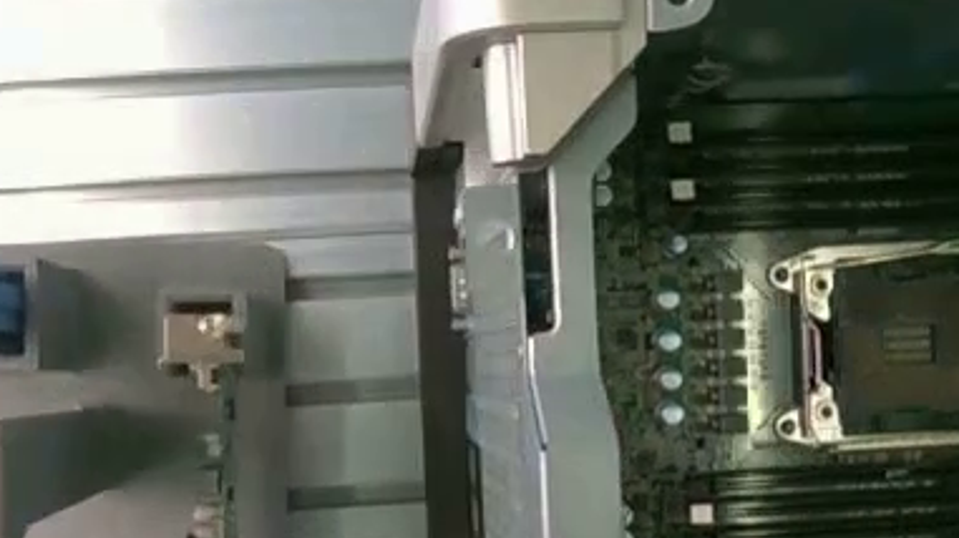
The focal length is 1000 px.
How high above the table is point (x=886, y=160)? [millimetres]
roughly 16 millimeters
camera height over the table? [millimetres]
roughly 376 millimeters
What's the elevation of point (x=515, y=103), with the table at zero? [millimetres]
roughly 159 millimeters
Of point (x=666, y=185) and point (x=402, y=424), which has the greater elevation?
point (x=666, y=185)
